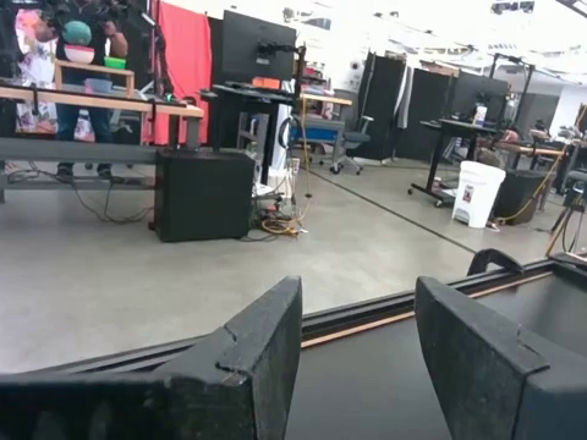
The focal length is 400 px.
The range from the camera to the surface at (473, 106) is 3.88 meters.
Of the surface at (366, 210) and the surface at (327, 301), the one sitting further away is the surface at (366, 210).
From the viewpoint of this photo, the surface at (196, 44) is 3.48 meters away.
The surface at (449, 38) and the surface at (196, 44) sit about 3.80 meters from each other.
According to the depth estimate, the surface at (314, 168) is 5.39 meters from the camera.
